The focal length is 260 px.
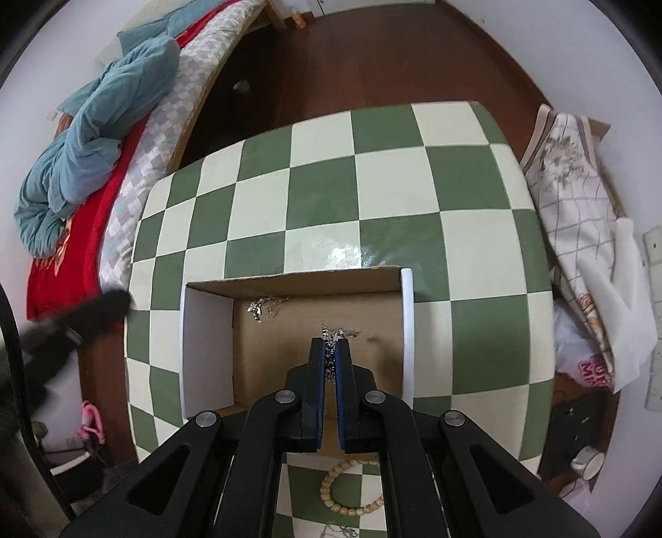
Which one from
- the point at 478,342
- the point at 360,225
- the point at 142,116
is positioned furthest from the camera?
the point at 142,116

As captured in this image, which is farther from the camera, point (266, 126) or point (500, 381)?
point (266, 126)

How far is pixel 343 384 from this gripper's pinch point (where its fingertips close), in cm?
4.1

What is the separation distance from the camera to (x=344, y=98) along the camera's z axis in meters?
0.84

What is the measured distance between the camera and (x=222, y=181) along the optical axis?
11.99 inches

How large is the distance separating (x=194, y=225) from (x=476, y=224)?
0.33m

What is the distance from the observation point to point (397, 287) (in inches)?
7.71

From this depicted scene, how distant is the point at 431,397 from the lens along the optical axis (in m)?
0.19

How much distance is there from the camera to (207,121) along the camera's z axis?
108.6 centimetres

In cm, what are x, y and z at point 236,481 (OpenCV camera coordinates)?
(-2.1, 4.6, 4.2)

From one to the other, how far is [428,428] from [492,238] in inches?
7.56

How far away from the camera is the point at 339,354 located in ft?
0.36

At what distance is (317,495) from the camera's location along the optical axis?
19.4 cm

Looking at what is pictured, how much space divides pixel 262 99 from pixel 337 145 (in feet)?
3.62

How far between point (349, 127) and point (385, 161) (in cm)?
7.1

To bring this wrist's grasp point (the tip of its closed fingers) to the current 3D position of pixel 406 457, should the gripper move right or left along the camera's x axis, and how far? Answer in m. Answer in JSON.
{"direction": "right", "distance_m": 0.019}

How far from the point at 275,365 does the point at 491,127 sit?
352mm

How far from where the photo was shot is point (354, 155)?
0.25 meters

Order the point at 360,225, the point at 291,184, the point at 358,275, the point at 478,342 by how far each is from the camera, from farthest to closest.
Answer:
the point at 291,184 → the point at 360,225 → the point at 478,342 → the point at 358,275

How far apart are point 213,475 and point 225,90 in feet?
5.66

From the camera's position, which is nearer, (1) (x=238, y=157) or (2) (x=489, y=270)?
(2) (x=489, y=270)

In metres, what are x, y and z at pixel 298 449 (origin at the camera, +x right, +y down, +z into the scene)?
(-0.009, 0.051, 0.066)

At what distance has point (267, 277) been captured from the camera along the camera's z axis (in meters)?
0.17

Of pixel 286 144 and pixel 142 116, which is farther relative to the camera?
pixel 142 116

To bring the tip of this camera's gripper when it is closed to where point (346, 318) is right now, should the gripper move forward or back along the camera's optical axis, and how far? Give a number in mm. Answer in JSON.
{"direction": "forward", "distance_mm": 92}

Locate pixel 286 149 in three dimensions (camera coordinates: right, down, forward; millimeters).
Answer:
(-52, -162, 281)

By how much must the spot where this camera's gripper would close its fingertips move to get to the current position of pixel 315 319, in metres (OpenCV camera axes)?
(-0.014, -0.002, 0.100)
